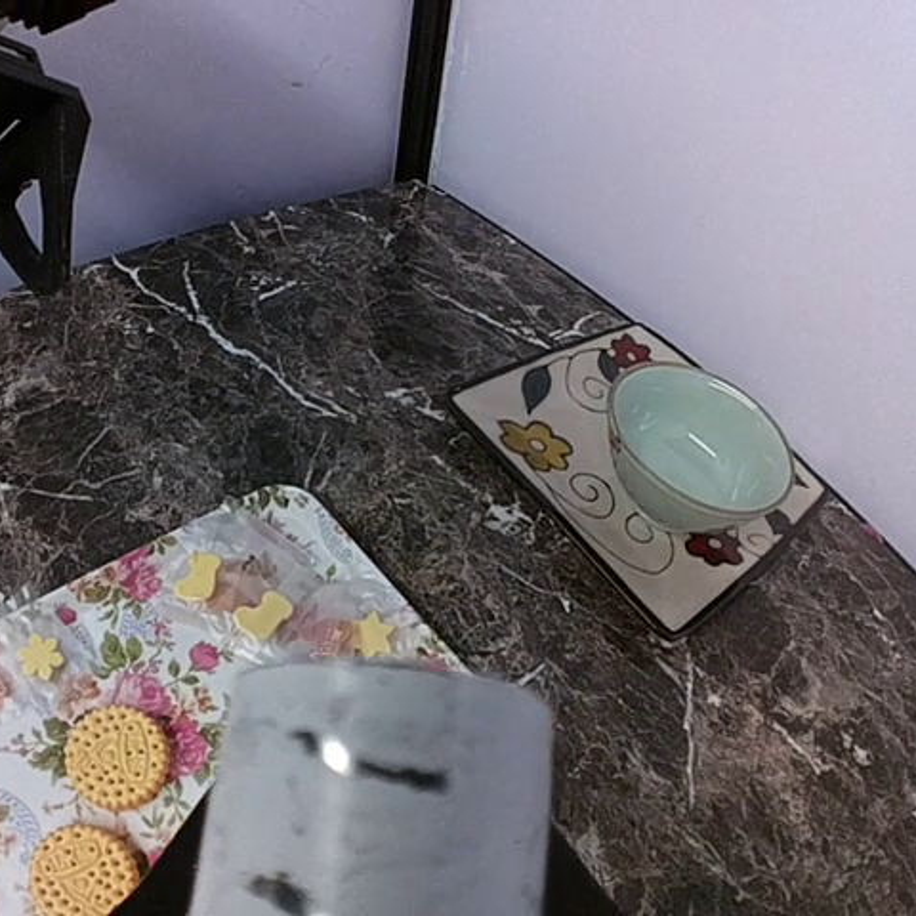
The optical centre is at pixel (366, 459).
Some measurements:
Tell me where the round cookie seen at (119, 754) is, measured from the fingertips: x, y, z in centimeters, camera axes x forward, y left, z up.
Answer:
(15.5, 10.6, -7.5)
